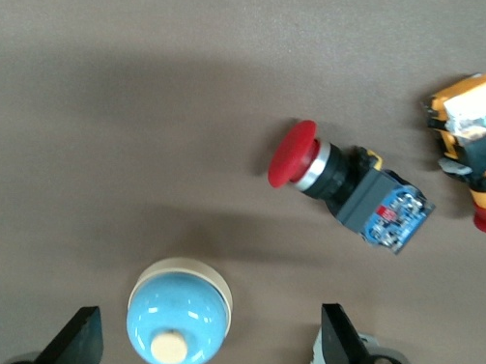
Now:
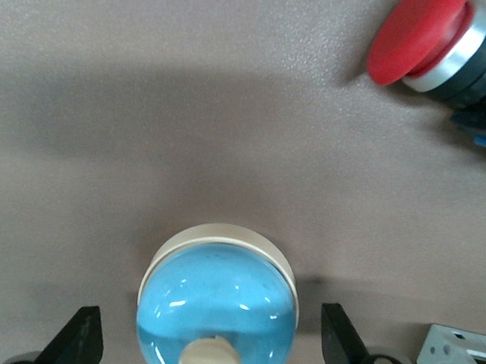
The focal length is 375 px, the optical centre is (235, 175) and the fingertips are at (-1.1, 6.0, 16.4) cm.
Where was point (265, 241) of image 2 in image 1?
[212, 271]
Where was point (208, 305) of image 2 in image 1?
[170, 313]
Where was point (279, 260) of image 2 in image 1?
[220, 284]
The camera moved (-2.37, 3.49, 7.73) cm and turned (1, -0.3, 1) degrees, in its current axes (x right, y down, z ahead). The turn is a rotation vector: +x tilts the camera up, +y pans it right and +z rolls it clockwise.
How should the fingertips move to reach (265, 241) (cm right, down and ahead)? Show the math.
In image 1: (212, 271)
Lens distortion: small
With the camera's turn undone = (212, 271) rotated by (-1, 0.3, -1) degrees = (216, 278)
Parallax in x = 216 - 265 = -49 px
Pixels from centre = 216 - 235 = -19 px
Depth = (focal length * move right - pixels from centre * move ahead) / parallax = (375 * (-2.37) - (-19) * 7.73) / (-49) = (-888.75 - (-146.87)) / (-49) = -741.88 / (-49) = 15.1 cm
Right of the camera = (x - centre x) * depth / focal length = (265 - 235) * 15.1 / 375 = 1.2 cm
Down from the camera = (y - centre y) * depth / focal length = (241 - 175) * 15.1 / 375 = 2.7 cm
From the fingertips = (right, down, depth) - fingertips = (1.2, 2.7, 15.1) - (-1.1, 6.0, 16.4) = (2.3, -3.3, -1.3) cm
Would closing now pinch that exact spot? no
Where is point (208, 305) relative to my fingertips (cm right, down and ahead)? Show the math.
In image 1: (170, 313)
Lens distortion: small
With the camera's turn undone = (170, 313) rotated by (-1, 0.3, -1) degrees = (174, 321)
Parallax in x = 174 - 208 = -34 px
Pixels from centre = 174 - 235 = -61 px
Depth = (focal length * move right - pixels from centre * move ahead) / parallax = (375 * (-2.37) - (-61) * 7.73) / (-34) = (-888.75 - (-471.53)) / (-34) = -417.22 / (-34) = 12.3 cm
Right of the camera = (x - centre x) * depth / focal length = (208 - 235) * 12.3 / 375 = -0.9 cm
Down from the camera = (y - centre y) * depth / focal length = (305 - 175) * 12.3 / 375 = 4.3 cm
From the fingertips = (right, down, depth) - fingertips = (-0.9, 4.3, 12.3) - (-1.1, 6.0, 16.4) = (0.2, -1.7, -4.1) cm
Would closing now pinch that exact spot? no
